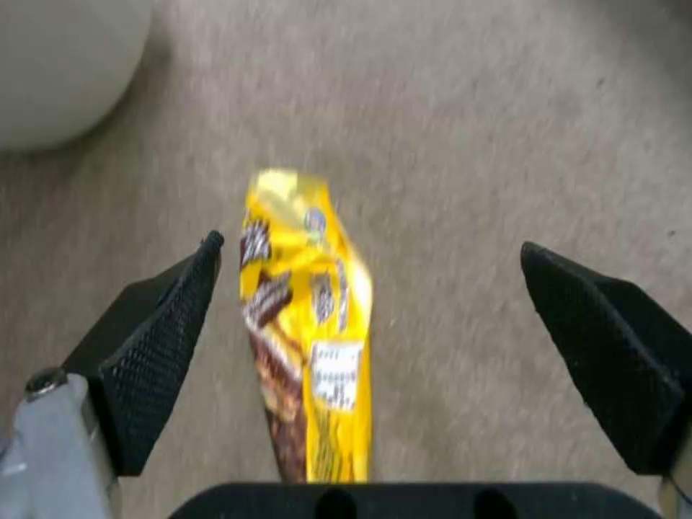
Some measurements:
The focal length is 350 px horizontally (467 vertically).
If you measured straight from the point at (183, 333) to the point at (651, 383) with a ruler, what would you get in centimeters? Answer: Approx. 10.7 cm.
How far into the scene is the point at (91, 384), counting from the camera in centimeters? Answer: Approx. 6.5 cm.
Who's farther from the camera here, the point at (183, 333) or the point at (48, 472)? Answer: The point at (183, 333).
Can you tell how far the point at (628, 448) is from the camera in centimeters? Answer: Approx. 7.6 cm.
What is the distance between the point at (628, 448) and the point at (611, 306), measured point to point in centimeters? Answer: Approx. 2.4 cm.
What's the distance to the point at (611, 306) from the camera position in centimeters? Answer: Approx. 8.2 cm.
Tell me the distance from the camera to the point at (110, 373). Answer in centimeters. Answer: Approx. 6.7 cm.
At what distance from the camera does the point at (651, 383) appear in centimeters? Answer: Approx. 6.9 cm.
